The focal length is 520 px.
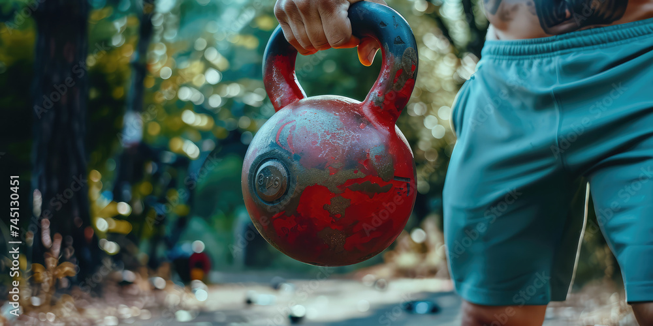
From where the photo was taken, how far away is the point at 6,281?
6332 millimetres

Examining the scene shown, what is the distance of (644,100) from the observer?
1184 millimetres

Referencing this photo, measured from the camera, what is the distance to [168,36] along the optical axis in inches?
358

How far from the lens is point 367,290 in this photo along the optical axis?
31.6ft

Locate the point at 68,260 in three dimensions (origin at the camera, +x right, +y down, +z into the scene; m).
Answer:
(-2.74, 1.04, 5.55)

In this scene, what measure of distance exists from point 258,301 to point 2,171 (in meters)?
4.77

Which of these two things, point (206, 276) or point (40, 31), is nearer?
point (40, 31)

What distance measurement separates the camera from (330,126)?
4.22 feet

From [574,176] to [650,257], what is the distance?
285 millimetres

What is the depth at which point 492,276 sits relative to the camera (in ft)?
4.76

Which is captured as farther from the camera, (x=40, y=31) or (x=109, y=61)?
(x=109, y=61)

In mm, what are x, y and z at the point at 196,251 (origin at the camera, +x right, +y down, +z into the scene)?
(-1984, 1354, 7996)

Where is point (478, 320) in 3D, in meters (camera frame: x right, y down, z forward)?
(0.43, 0.45, 1.49)

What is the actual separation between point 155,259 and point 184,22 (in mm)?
4645

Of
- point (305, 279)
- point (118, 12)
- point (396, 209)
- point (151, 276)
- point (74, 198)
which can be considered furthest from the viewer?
point (305, 279)

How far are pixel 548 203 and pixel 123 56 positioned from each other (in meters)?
7.84

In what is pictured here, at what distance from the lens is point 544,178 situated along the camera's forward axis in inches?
53.0

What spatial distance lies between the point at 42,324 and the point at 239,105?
627 cm

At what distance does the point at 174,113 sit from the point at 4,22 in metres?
2.78

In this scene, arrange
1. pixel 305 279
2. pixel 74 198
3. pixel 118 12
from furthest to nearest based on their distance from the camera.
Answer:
pixel 305 279
pixel 118 12
pixel 74 198

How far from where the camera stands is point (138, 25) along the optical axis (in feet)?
27.5

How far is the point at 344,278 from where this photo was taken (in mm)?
11906

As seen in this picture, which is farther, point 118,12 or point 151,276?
point 118,12
